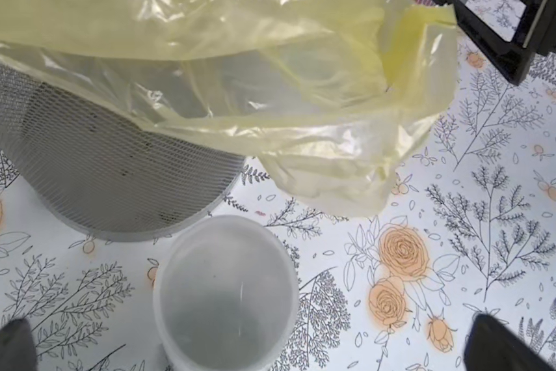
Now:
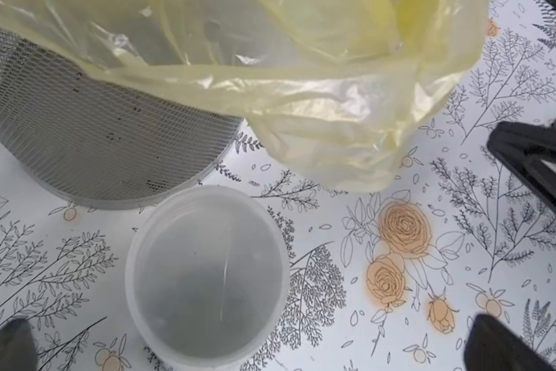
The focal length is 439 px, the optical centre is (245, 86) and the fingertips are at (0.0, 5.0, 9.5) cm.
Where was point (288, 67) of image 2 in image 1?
[293, 112]
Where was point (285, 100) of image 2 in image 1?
[294, 143]
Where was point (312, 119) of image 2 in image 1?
[315, 157]
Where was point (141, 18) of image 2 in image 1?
[173, 77]
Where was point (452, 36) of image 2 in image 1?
[428, 85]
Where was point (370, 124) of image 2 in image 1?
[362, 160]
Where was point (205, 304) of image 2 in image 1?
[222, 325]
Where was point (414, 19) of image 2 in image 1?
[398, 68]
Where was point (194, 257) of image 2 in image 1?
[212, 282]
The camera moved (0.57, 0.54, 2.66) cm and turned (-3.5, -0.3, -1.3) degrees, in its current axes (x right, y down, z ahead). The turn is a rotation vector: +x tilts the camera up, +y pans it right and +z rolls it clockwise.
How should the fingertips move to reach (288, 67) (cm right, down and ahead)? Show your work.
In image 1: (293, 112)
Lens distortion: small, but non-square pixels can throw off triangulation
Depth by eye: about 11.9 cm
Right of the camera = (x - centre x) * depth / focal length = (288 - 245) * 11.9 / 439 = 1.2 cm
Down from the camera = (y - centre y) * depth / focal length = (67 - 86) * 11.9 / 439 = -0.5 cm
From the fingertips = (right, down, depth) - fingertips = (1.2, -0.5, 11.9) - (0.0, 5.0, 9.5) = (1.2, -5.5, 2.4) cm
If I closed now, would that point be between the fingertips? no
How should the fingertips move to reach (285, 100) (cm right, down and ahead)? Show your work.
In image 1: (294, 143)
Lens distortion: small, but non-square pixels can throw off triangulation
Depth by eye: about 11.5 cm
Right of the camera = (x - centre x) * depth / focal length = (285 - 245) * 11.5 / 439 = 1.0 cm
Down from the camera = (y - centre y) * depth / focal length = (100 - 86) * 11.5 / 439 = 0.4 cm
From the fingertips = (right, down, depth) - fingertips = (1.0, 0.4, 11.5) - (0.0, 5.0, 9.5) = (1.0, -4.6, 2.0) cm
If I closed now, would that point be between the fingertips? no
